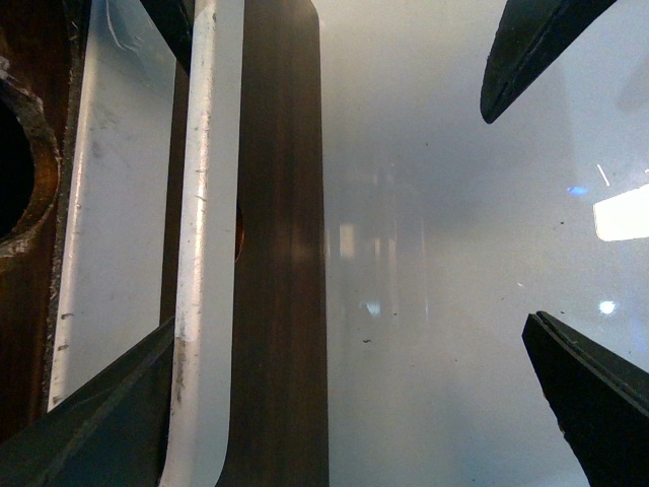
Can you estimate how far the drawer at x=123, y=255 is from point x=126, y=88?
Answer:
4.5cm.
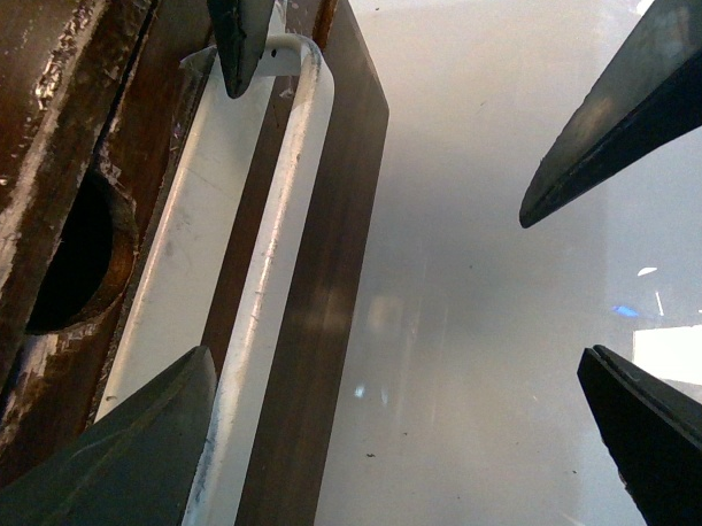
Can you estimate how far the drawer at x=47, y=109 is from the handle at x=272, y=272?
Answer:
6.1cm.
